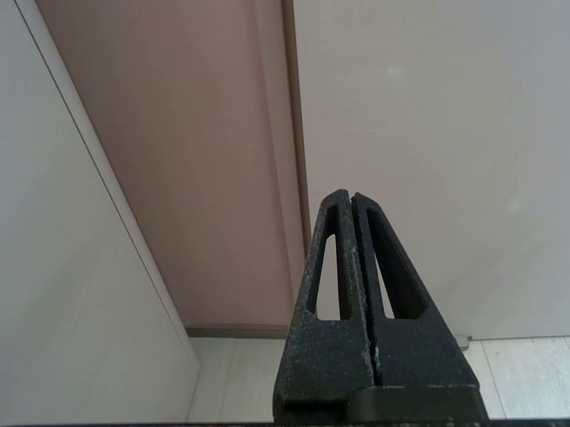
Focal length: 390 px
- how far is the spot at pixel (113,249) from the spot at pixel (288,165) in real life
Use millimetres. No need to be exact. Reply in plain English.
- Best guess: 294mm.
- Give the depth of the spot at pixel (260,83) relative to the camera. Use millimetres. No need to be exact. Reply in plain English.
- That's 555mm.
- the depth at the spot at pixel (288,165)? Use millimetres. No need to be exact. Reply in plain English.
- 617mm, roughly.
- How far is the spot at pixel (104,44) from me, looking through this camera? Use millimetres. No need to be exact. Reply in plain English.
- The depth is 551mm.
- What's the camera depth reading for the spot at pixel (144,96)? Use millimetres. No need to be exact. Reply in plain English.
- Maybe 595mm.
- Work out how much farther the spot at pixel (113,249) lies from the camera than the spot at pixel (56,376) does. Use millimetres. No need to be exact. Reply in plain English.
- Around 126mm deeper.
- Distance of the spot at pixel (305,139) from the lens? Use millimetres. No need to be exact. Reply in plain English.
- I'd say 570mm.
